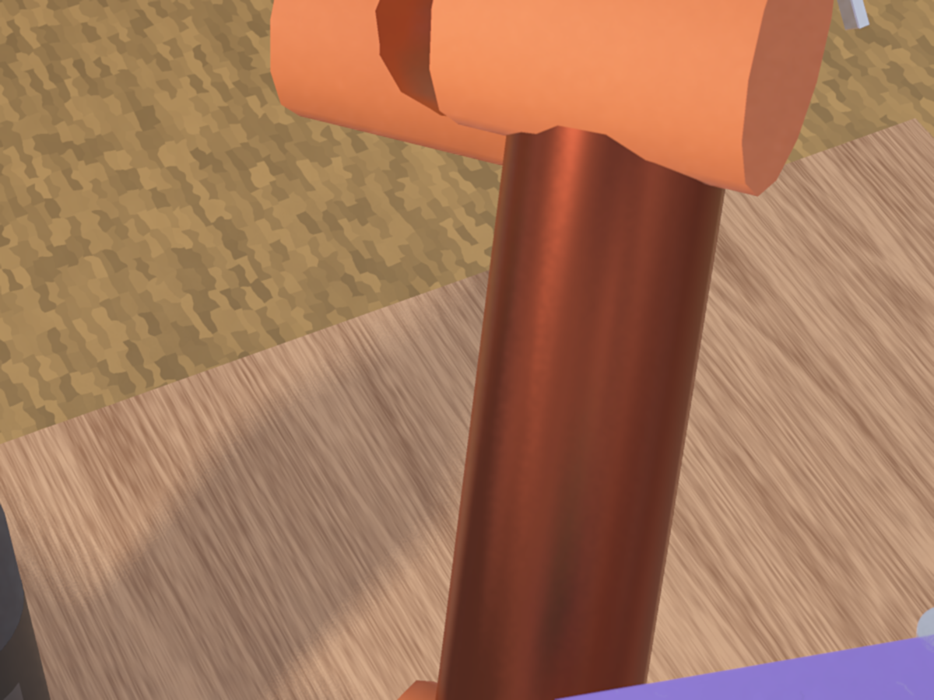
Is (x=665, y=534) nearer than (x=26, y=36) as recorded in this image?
Yes

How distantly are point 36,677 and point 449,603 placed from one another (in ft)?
0.722

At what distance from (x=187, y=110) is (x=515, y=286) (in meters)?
2.129

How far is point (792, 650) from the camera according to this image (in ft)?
3.770

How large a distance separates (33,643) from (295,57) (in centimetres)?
23.8

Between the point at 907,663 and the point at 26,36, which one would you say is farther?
the point at 26,36

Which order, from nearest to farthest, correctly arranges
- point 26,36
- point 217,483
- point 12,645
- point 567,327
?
point 567,327, point 12,645, point 217,483, point 26,36

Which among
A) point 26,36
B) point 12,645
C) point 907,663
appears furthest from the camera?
point 26,36

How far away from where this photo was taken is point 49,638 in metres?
1.172

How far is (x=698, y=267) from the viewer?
79.5 cm

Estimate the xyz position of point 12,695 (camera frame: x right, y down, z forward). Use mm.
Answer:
(-162, 123, 992)

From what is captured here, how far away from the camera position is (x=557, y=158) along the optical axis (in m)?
0.773

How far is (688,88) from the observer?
29.19 inches

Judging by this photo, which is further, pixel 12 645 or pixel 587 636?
pixel 12 645

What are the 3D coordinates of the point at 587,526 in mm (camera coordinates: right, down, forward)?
(35, 52, 813)

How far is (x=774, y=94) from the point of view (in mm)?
764

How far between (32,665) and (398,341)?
1.093 feet

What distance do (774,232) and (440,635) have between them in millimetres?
289

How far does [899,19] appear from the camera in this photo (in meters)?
2.942

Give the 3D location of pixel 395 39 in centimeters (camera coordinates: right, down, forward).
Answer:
(-2.3, -10.1, 90.1)

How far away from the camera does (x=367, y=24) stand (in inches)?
36.18

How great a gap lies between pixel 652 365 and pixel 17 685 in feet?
1.024

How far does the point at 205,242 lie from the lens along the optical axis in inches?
108.05
